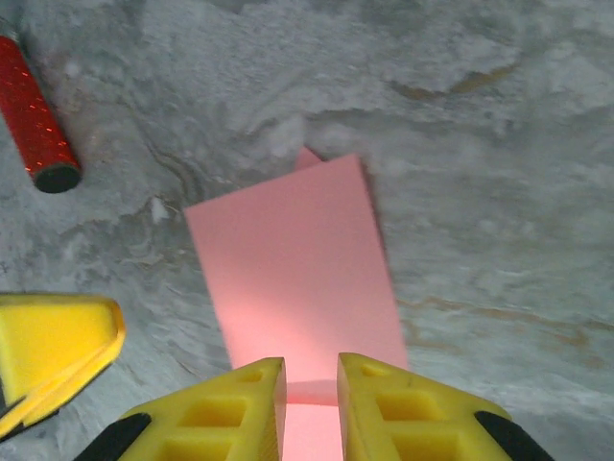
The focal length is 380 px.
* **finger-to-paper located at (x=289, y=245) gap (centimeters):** 9.0
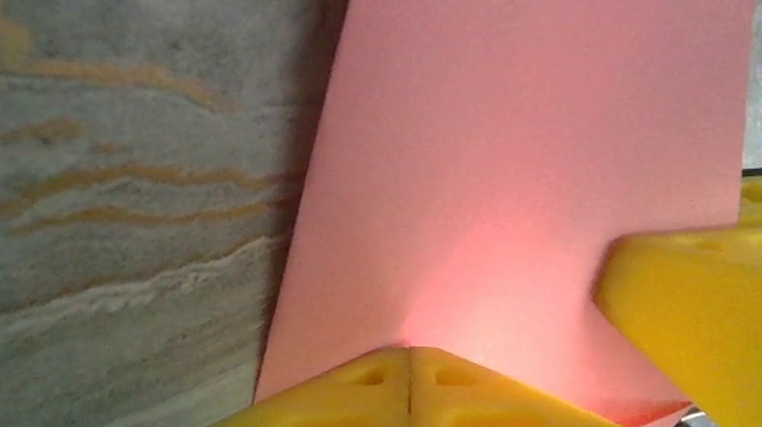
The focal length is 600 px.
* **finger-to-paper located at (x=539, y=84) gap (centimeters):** 5.0
